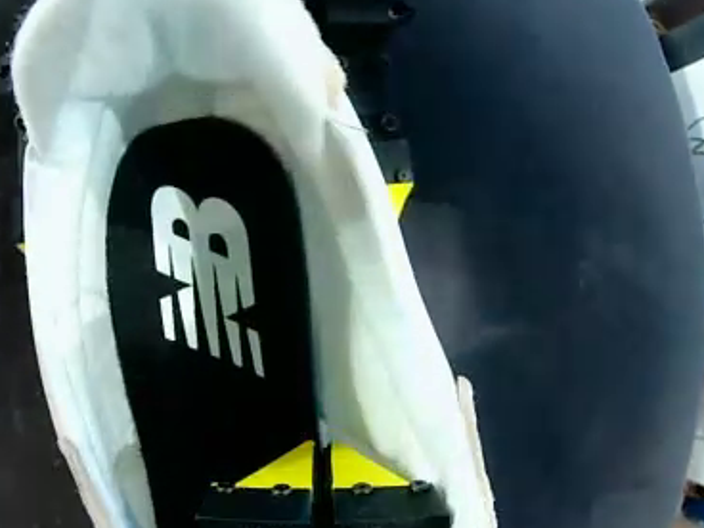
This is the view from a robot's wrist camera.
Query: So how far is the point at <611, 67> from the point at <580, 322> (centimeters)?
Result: around 18 cm
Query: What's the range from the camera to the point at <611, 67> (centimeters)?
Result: around 22 cm
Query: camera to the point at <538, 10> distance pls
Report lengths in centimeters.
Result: around 21 cm
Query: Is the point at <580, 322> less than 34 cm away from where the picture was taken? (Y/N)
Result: Y
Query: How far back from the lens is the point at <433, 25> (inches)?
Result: around 7 in
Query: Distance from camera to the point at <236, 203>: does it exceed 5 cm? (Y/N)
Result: Y
